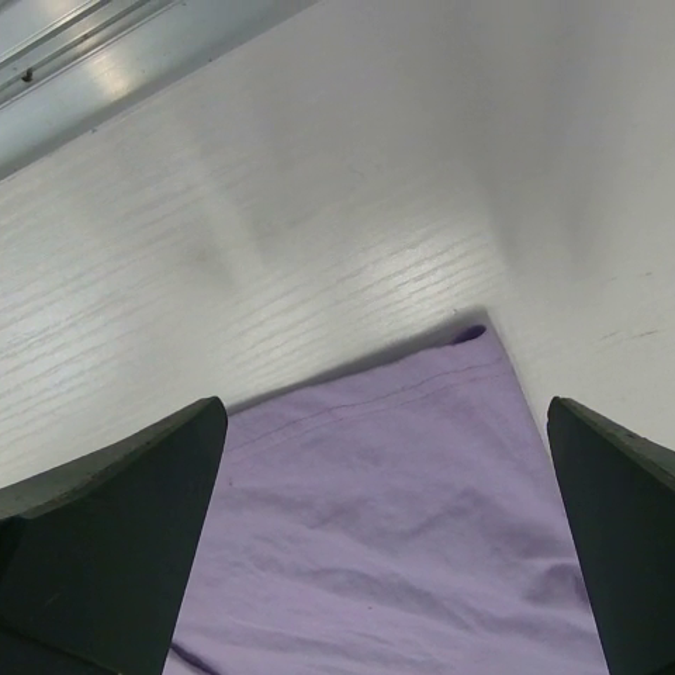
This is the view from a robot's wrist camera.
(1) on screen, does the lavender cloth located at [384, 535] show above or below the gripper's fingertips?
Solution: below
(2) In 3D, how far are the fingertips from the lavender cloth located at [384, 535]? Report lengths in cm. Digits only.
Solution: 12.4
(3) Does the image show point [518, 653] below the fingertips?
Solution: yes
